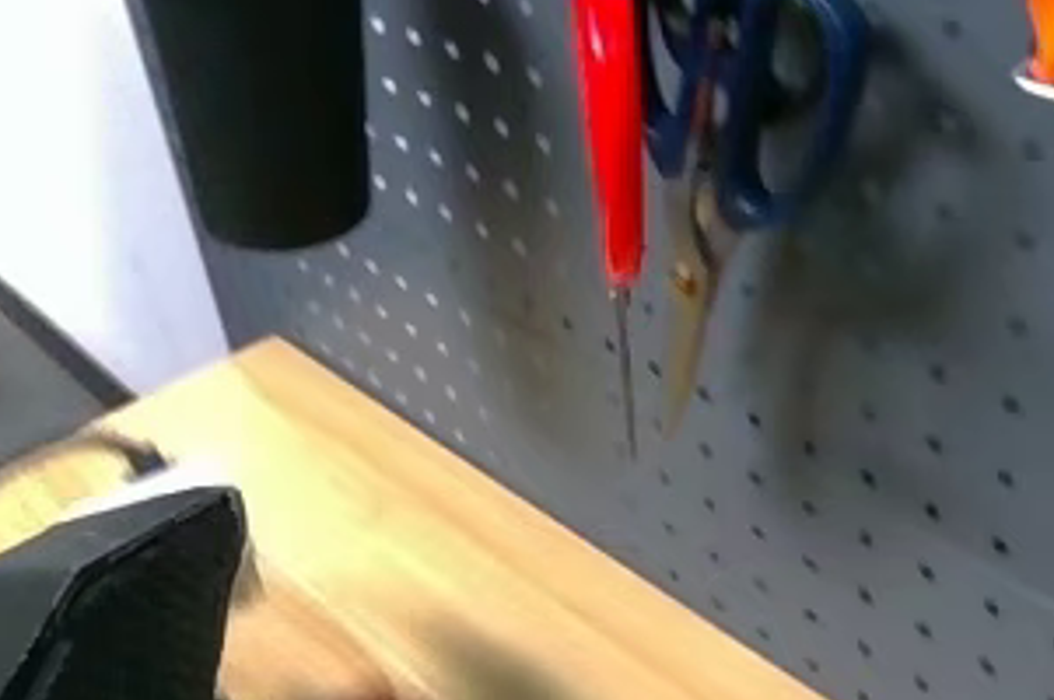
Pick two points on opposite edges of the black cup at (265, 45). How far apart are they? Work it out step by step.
Actual size ~ 6.8 cm
Edge pixels: (160, 72), (361, 22)
Apparent size = sqrt((361 - 160)**2 + (72 - 22)**2) = 207 px
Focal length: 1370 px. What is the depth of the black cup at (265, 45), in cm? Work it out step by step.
Distance = focal length * actual size / apparent size = 1370 * 6.8 / 207 = 45.0 cm
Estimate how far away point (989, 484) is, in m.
0.398
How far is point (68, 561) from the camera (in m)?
0.080
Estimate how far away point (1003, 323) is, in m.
0.357
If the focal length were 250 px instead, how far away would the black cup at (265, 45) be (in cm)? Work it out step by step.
Distance = focal length * actual size / apparent size = 250 * 6.8 / 207 = 8.2 cm
